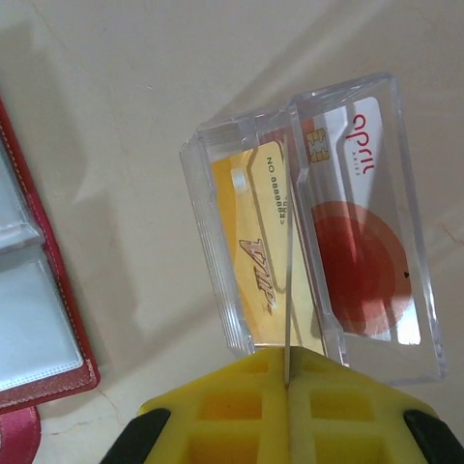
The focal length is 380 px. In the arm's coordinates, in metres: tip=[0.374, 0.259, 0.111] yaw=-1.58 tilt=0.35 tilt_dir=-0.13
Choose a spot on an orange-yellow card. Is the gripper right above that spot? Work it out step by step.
Orange-yellow card: at (255, 262)
Where the gripper would land: (279, 300)
Error right in the picture ≈ -0.009 m
Error up in the picture ≈ 0.014 m
Picture right, in the arm's axes = (cos(yaw), sin(yaw)) = (cos(-1.58), sin(-1.58)) = (-0.009, -1.000)
Picture up, in the arm's axes = (-sin(yaw), cos(yaw)) = (1.000, -0.009)
Move = error right * picture right + error up * picture up = -0.009 * (-0.009, -1.000) + 0.014 * (1.000, -0.009) = (0.014, 0.009) m
Goal = tip + move = (0.374, 0.259) + (0.014, 0.009) = (0.388, 0.268) m
Length of the move = sqrt(0.014^2 + 0.009^2) = 0.017 m
Lined up (within 0.02 m)? 0.017 < 0.02, so yes
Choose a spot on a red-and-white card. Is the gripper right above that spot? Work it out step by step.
Red-and-white card: at (361, 251)
Where the gripper would land: (279, 300)
Error right in the picture ≈ 0.029 m
Error up in the picture ≈ 0.021 m
Picture right, in the arm's axes = (cos(yaw), sin(yaw)) = (cos(-1.58), sin(-1.58)) = (-0.009, -1.000)
Picture up, in the arm's axes = (-sin(yaw), cos(yaw)) = (1.000, -0.009)
Move = error right * picture right + error up * picture up = 0.029 * (-0.009, -1.000) + 0.021 * (1.000, -0.009) = (0.021, -0.029) m
Goal = tip + move = (0.374, 0.259) + (0.021, -0.029) = (0.395, 0.230) m
Length of the move = sqrt(0.021^2 + (-0.029)^2) = 0.036 m
Lined up (within 0.02 m)? 0.036 >= 0.02, so no
